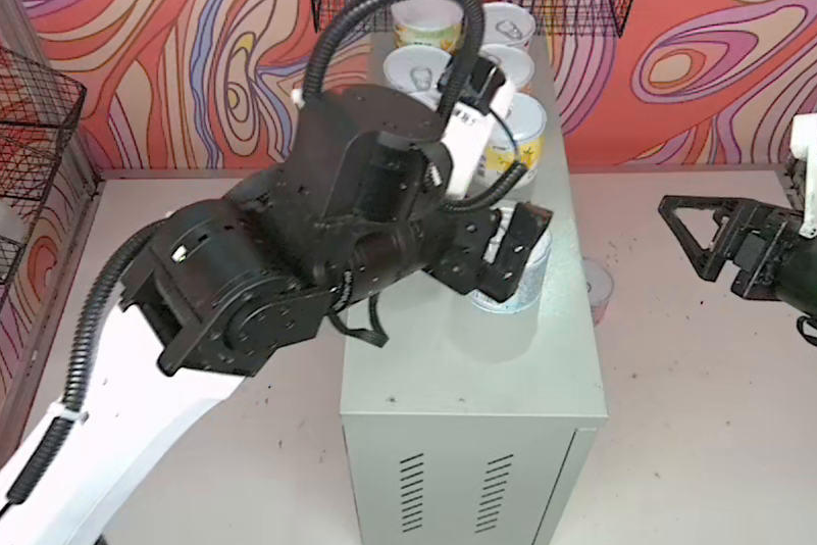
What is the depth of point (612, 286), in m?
1.024
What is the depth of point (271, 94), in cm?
116.5
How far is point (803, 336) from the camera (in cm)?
54.0
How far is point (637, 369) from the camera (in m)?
1.004
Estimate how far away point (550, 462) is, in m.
0.650
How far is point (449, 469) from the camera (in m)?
0.667
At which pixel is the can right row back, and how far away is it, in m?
(600, 283), 1.024 m
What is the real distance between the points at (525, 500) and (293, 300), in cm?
44.9
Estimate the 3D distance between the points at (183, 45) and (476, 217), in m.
0.773
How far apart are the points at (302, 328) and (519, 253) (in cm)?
16.3
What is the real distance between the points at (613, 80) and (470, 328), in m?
0.674
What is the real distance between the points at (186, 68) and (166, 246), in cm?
82.5
